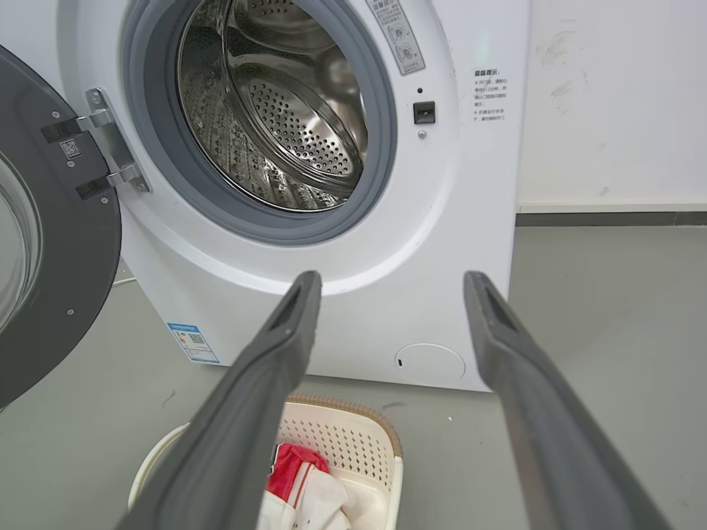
farther from camera: the door at (x=82, y=243) or the machine at (x=462, y=184)? Answer in a sentence. The door is the more distant one.
Need depth of the spot at pixel (x=123, y=453) from the camera. Tell me briefly. 67.9 cm or so.
Under 32 cm from the camera, the spot at pixel (x=325, y=422)? No
i need the depth for the spot at pixel (x=577, y=291)
Tell me briefly. About 77.9 cm from the camera.
What's the camera's distance to the spot at pixel (x=98, y=252)? Answer in a sentence. That's 50.6 cm.
Report the depth value at the spot at pixel (x=417, y=39). Tell me briefly. Maybe 33.6 cm.
